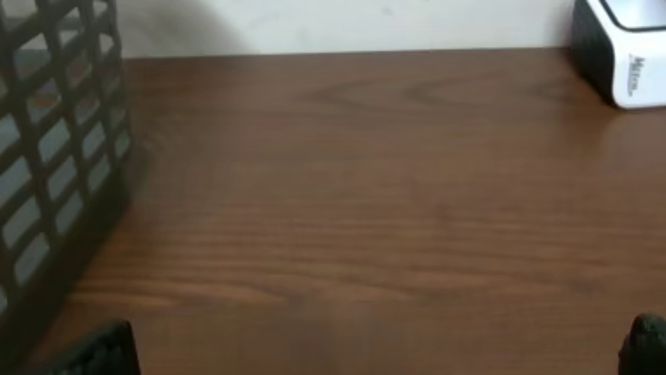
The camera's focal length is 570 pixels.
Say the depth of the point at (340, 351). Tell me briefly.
Somewhere near 29.8 cm.

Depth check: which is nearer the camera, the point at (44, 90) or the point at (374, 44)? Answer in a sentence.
I'd say the point at (44, 90).

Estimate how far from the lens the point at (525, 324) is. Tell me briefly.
Estimated at 30.1 cm.

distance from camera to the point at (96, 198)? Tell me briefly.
About 35.0 cm.

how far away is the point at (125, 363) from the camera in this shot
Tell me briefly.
Depth: 10.1 cm.

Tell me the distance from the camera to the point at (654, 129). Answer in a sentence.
It's roughly 44.7 cm from the lens.

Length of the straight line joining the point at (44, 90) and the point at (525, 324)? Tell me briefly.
Somewhere around 27.3 cm.

